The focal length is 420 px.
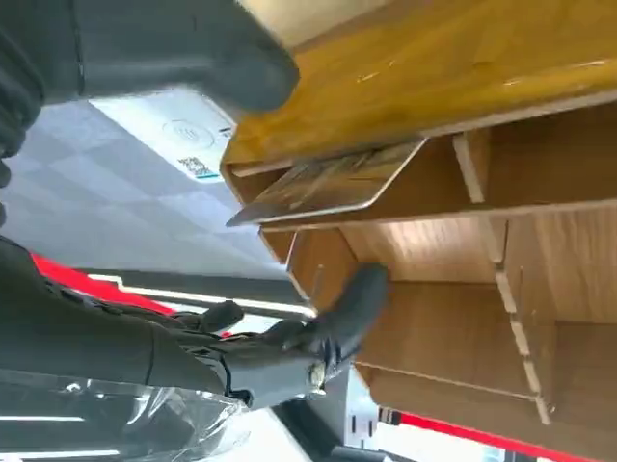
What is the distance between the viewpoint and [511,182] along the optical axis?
0.134 m

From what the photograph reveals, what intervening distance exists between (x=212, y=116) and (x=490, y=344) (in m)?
0.177

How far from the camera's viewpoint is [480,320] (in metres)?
0.214

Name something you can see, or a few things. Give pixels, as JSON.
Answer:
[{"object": "card", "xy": [332, 184]}]

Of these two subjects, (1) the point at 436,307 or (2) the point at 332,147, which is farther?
(1) the point at 436,307

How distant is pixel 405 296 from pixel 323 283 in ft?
0.169

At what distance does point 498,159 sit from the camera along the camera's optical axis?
14.1cm

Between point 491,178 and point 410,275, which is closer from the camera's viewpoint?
point 491,178

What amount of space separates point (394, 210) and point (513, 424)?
134 millimetres

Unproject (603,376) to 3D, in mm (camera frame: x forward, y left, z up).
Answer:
(193, -133, -66)

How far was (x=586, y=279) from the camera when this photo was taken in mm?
192

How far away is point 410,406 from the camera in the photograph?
0.788 ft

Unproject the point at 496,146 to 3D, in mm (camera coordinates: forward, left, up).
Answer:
(144, -63, 29)

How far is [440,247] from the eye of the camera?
0.218 meters

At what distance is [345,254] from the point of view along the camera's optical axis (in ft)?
0.810

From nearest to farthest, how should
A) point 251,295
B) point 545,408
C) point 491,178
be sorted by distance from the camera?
1. point 491,178
2. point 545,408
3. point 251,295

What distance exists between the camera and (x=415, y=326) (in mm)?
231
